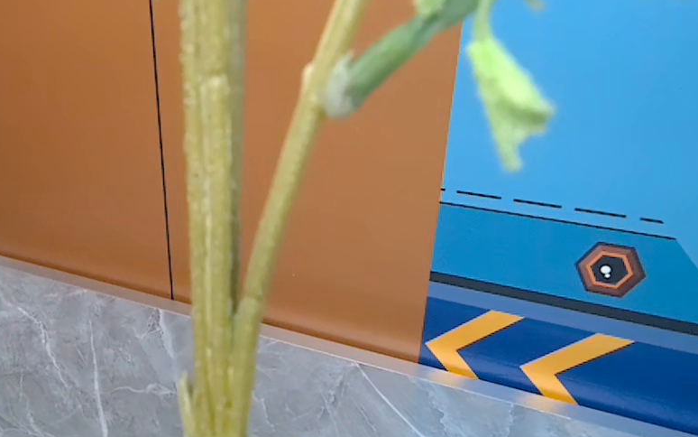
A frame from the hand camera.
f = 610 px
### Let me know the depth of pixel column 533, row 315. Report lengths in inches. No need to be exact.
Its depth is about 23 in.

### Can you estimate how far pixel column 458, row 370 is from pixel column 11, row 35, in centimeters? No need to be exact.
It comes to 56 cm.

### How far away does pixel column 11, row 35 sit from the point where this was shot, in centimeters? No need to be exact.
59 cm.

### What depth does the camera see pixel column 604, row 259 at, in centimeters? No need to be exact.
Approximately 54 cm.

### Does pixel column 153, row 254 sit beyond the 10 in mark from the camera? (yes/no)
yes

